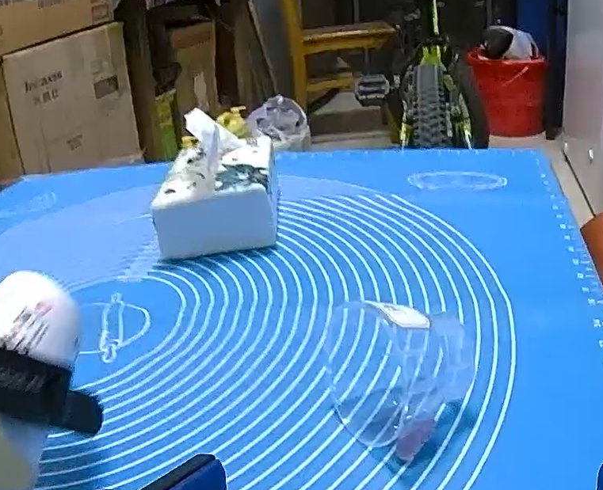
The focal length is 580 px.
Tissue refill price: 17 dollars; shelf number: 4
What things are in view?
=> Tissue pack, clear container, white bottle-like object, mat, cardboard boxes, bucket, bike wheel
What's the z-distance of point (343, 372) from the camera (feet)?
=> Somewhere near 1.0 ft.
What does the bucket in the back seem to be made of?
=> It seems to be made of plastic.
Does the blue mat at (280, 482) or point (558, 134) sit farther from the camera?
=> Point (558, 134) is farther.
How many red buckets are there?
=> There is one red bucket.
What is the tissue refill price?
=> The tissue refill price is 17 dollars.
